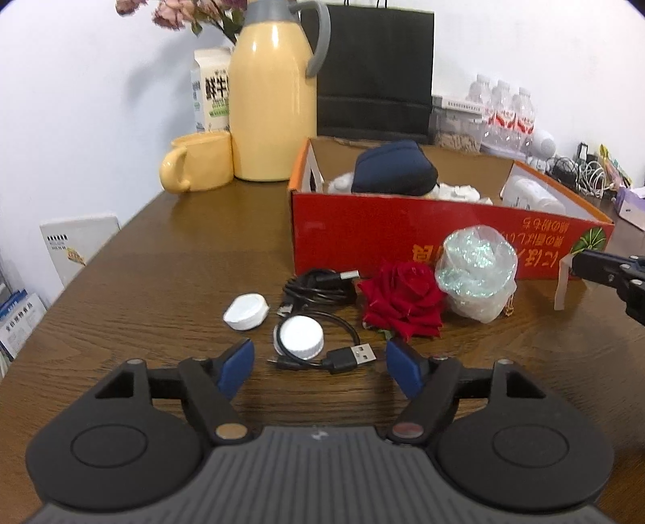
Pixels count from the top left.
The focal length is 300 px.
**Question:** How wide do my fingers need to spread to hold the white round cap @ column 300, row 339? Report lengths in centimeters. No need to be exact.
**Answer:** Close to 3 cm.

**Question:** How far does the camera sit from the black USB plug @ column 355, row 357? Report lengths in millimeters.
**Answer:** Its depth is about 164 mm.

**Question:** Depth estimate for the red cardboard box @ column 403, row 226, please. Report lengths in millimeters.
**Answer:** 204 mm or so.

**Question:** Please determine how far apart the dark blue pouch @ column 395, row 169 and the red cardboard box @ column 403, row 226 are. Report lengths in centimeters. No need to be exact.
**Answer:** Somewhere around 5 cm.

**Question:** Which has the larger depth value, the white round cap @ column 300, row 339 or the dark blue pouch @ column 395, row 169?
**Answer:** It's the dark blue pouch.

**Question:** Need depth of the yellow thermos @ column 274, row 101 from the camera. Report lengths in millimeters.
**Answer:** 375 mm, roughly.

